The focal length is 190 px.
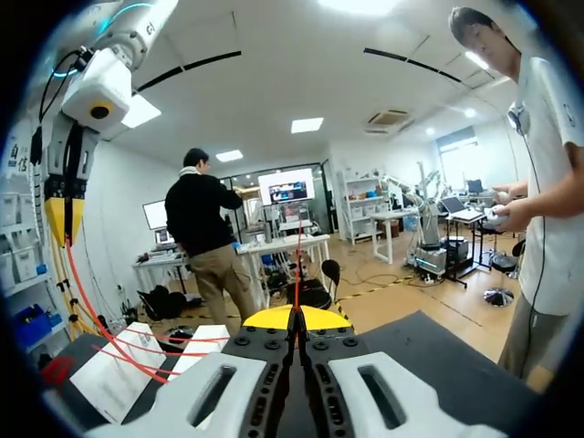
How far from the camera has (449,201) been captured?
1.65 m

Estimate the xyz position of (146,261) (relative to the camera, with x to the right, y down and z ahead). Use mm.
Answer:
(-1758, 445, 1712)

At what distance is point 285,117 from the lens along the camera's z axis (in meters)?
2.92

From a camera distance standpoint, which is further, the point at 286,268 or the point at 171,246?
the point at 286,268

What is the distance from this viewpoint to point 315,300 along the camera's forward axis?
50.24 inches

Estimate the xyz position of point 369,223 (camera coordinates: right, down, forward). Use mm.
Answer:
(1732, -6, 4397)

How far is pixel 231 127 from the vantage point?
9.625 ft

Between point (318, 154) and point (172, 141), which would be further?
point (318, 154)

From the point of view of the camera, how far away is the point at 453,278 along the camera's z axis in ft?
5.20

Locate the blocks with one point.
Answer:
(118, 374)

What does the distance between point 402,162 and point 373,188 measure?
124.2 centimetres

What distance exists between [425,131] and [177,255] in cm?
572.8

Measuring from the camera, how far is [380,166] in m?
4.44

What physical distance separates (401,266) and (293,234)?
1.67m

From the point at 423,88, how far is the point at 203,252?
137.90 inches

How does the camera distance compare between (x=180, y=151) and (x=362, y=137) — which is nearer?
(x=180, y=151)

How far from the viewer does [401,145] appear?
174.27 inches

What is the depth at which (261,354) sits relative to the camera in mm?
55

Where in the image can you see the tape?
(297, 265)
